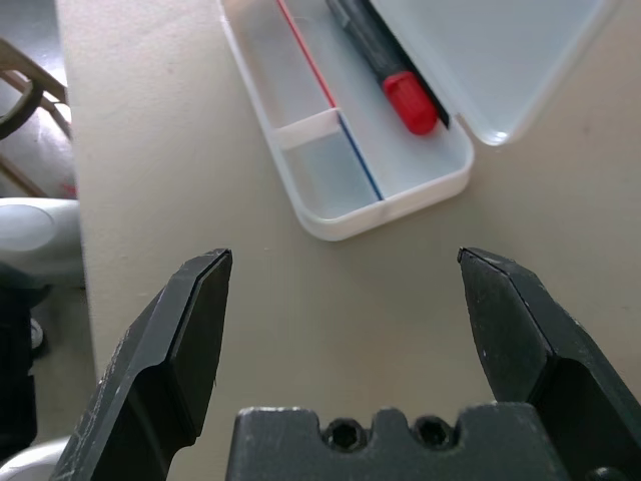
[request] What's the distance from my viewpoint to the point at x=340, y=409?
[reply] 16.0 centimeters
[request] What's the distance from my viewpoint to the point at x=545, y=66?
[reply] 14.3 centimeters
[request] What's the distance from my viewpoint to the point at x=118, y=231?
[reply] 20.8 centimeters
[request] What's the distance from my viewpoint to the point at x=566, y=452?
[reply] 7.6 centimeters
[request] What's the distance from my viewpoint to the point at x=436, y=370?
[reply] 16.2 centimeters
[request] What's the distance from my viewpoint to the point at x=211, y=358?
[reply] 10.2 centimeters
